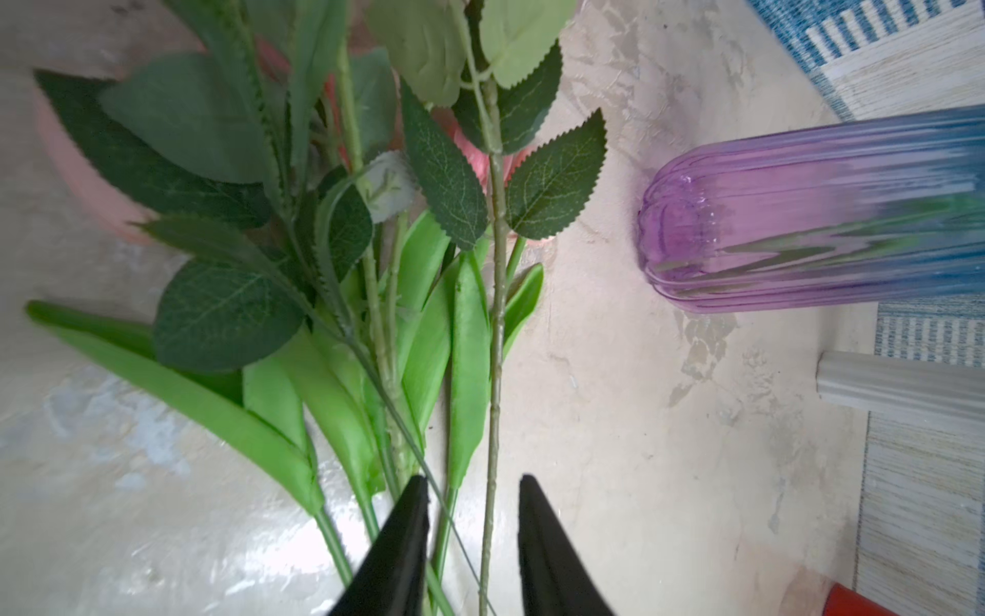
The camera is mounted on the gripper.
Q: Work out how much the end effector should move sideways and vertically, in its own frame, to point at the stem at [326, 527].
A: Go 6.1 cm to the left and 5.4 cm down.
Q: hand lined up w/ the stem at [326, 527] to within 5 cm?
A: no
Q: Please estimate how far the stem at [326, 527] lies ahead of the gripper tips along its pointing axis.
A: Around 2.4 cm to go.
